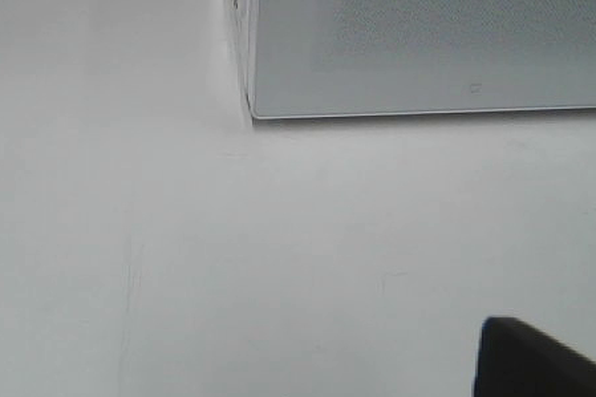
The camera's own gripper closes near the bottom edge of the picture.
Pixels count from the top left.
1. alignment move for the microwave at column 441, row 19?
Right: 6 inches, then up: 1 inch
2. After going 30 inches forward, am I still short of the microwave at column 441, row 19? (yes/no)
No
